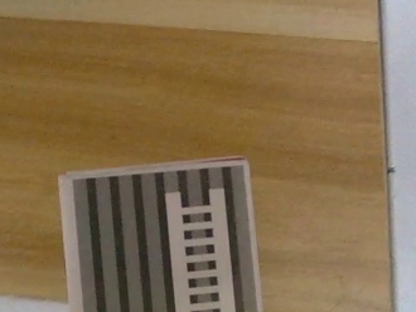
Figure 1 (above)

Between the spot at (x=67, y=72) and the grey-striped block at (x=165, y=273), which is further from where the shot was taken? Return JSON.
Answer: {"answer": "spot at (x=67, y=72)"}
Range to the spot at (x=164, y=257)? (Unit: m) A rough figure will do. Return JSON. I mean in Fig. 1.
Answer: {"answer_m": 0.07}
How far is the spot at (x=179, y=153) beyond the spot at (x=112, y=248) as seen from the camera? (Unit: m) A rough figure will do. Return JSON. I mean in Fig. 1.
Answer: {"answer_m": 0.06}
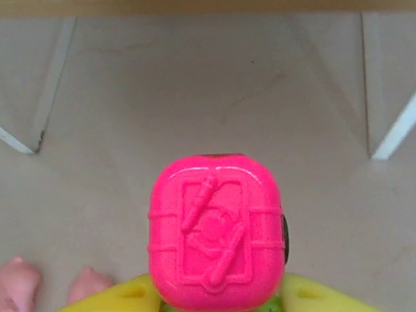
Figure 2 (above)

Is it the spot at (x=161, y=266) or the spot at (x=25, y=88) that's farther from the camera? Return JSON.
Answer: {"answer": "spot at (x=25, y=88)"}
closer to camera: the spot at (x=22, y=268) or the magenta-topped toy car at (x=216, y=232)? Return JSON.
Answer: {"answer": "magenta-topped toy car at (x=216, y=232)"}
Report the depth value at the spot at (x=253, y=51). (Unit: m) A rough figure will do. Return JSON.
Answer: {"answer_m": 0.33}
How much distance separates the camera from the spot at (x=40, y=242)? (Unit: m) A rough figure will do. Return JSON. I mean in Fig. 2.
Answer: {"answer_m": 0.29}
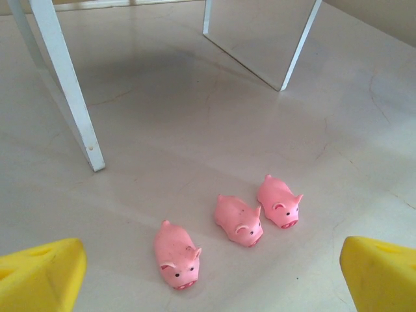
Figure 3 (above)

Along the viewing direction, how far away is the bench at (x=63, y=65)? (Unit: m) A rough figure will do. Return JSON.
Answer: {"answer_m": 0.17}
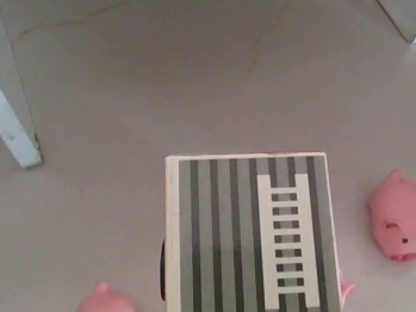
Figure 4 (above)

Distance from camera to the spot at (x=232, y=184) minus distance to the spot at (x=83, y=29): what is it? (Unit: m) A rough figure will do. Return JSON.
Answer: {"answer_m": -0.26}
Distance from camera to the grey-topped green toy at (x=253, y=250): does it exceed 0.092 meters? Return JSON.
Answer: {"answer": false}
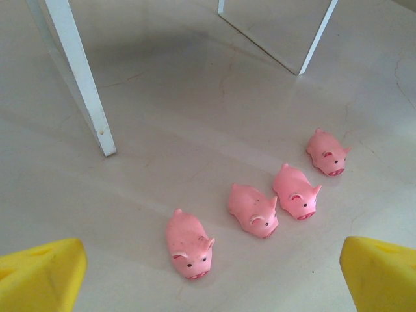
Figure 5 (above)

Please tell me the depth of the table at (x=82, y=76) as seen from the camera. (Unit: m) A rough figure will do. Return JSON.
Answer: {"answer_m": 0.18}
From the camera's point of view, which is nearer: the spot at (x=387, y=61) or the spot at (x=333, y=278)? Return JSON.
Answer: {"answer": "spot at (x=333, y=278)"}
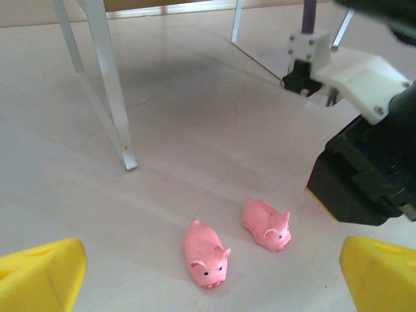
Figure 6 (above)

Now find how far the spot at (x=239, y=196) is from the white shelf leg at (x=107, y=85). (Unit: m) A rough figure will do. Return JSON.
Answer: {"answer_m": 0.16}
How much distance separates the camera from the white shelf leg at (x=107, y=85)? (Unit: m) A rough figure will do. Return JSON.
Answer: {"answer_m": 0.19}
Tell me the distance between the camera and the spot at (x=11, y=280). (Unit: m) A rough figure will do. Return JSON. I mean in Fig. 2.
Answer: {"answer_m": 0.26}
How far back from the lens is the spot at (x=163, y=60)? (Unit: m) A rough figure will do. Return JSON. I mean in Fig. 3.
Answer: {"answer_m": 0.41}
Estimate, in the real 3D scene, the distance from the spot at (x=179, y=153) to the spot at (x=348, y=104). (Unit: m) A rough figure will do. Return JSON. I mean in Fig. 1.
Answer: {"answer_m": 0.05}
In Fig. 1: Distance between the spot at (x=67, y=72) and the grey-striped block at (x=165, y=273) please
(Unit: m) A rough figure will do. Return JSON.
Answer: {"answer_m": 0.09}
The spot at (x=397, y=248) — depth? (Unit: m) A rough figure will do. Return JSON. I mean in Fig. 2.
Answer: {"answer_m": 0.25}
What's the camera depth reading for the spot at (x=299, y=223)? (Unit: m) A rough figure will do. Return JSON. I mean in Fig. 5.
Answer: {"answer_m": 0.23}
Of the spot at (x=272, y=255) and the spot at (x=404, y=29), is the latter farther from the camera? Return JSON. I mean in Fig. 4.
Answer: {"answer": true}
